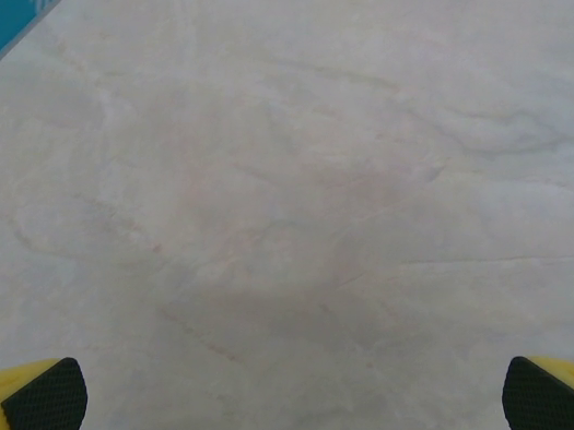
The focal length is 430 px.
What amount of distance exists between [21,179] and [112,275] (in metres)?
0.074

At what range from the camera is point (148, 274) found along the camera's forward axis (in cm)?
18.1

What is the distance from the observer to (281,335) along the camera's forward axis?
0.168m

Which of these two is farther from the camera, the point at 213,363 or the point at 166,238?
the point at 166,238

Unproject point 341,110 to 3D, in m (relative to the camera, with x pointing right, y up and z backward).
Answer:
(0.029, 0.056, -0.231)

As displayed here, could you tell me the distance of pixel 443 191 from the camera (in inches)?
8.04

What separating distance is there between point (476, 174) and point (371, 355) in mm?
106

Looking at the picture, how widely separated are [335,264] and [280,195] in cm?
4.3

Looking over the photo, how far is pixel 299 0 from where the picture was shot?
282 mm

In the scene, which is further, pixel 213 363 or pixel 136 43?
pixel 136 43

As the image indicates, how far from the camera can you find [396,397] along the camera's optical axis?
15.6cm

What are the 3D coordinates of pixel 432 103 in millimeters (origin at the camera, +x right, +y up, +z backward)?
(80, 61, -235)

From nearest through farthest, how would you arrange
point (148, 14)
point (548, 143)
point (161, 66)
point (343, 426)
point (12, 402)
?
1. point (12, 402)
2. point (343, 426)
3. point (548, 143)
4. point (161, 66)
5. point (148, 14)

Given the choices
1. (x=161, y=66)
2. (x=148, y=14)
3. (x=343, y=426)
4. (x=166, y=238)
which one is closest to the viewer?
(x=343, y=426)

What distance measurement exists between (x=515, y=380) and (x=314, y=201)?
0.408ft

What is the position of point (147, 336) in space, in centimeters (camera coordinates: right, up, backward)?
(-5.5, -4.8, -16.8)

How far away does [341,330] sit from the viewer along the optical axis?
169mm

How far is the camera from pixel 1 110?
0.230 metres

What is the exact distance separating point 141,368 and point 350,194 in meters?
0.116

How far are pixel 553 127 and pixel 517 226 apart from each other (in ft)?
0.233

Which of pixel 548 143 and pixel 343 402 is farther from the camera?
pixel 548 143

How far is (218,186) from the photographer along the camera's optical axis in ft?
0.673

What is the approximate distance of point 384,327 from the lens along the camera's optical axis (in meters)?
0.170
